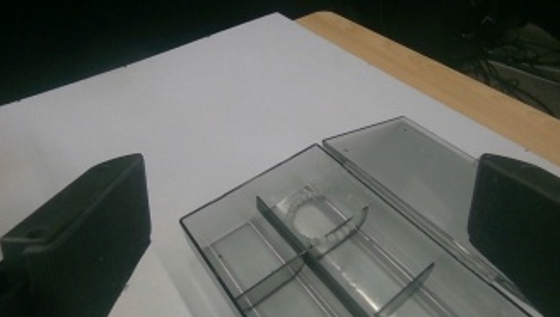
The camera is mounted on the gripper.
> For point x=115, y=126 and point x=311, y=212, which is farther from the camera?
point x=115, y=126
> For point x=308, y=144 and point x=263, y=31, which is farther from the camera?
point x=263, y=31
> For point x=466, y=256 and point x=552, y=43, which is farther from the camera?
point x=552, y=43
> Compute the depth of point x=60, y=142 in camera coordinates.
374 millimeters
